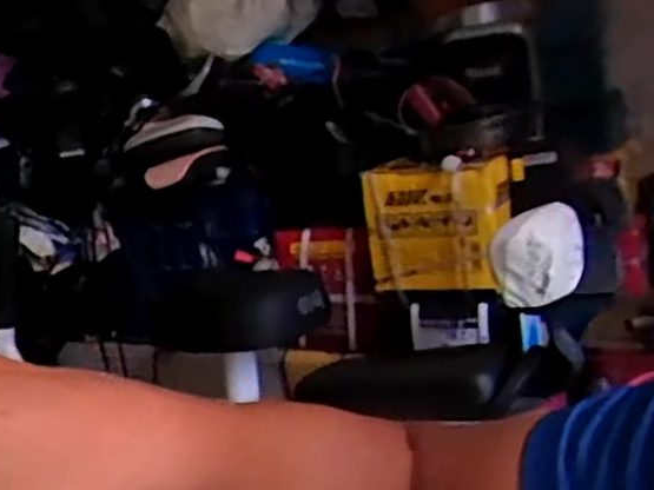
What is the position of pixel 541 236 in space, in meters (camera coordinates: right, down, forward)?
(0.232, -0.010, 0.925)

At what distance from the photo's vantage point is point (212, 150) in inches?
60.00

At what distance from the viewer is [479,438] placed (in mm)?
396

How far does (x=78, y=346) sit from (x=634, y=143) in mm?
1179

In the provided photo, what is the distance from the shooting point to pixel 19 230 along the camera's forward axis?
152.7cm

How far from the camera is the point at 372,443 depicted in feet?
1.248

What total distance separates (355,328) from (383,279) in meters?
0.133

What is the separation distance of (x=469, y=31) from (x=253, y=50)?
435 millimetres

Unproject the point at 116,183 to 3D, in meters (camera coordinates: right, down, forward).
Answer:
(-0.384, -0.113, 1.520)

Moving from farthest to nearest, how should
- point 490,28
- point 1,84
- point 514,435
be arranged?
1. point 1,84
2. point 490,28
3. point 514,435

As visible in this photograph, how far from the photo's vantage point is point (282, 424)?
1.103 feet

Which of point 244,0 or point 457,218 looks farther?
point 244,0

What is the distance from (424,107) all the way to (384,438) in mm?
1115

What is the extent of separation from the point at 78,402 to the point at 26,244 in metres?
1.463

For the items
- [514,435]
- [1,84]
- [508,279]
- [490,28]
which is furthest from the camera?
[1,84]

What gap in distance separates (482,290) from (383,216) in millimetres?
186

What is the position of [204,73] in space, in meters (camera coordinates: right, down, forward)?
(-0.235, -0.329, 1.609)

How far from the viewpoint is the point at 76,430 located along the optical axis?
19.9cm

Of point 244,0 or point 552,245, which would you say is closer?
point 552,245

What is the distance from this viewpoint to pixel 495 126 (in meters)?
1.416

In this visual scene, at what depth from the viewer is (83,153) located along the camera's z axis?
162.1cm

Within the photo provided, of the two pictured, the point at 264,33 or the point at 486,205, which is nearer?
the point at 486,205

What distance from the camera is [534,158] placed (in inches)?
52.12
